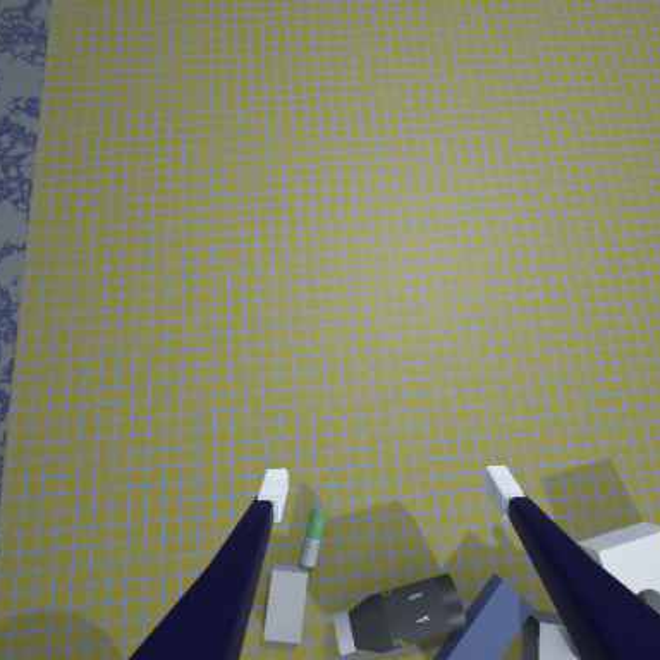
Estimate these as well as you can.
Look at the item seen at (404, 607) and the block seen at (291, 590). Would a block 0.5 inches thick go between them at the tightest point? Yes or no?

yes

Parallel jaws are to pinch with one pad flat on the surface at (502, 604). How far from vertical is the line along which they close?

0 deg

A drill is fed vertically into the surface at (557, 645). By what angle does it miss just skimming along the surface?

90 deg

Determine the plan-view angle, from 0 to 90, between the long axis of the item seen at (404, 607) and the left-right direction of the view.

13 deg

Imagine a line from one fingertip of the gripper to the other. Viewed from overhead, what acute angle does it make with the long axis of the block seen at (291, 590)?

84 deg

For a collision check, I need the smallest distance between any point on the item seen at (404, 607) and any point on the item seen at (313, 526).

1.7 inches

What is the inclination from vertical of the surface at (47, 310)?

90 deg

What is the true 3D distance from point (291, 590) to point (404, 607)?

4.0 inches

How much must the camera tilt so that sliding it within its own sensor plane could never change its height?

14 deg

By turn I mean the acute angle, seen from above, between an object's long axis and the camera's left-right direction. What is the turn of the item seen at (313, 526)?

77 deg

